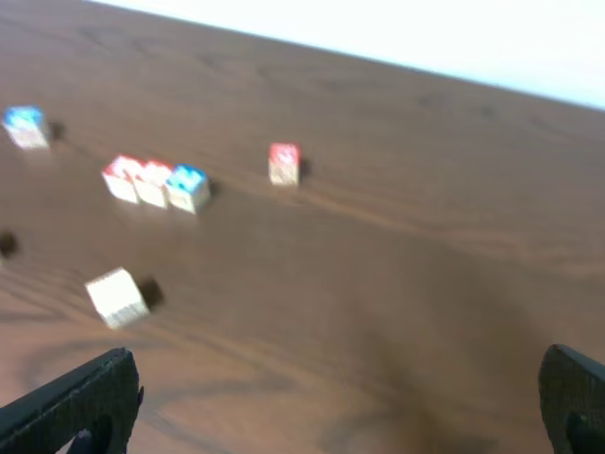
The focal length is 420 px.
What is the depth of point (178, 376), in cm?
31.6
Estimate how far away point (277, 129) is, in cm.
52.2
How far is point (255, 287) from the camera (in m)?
0.37
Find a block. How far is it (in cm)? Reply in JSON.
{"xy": [113, 292], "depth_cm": 32.6}
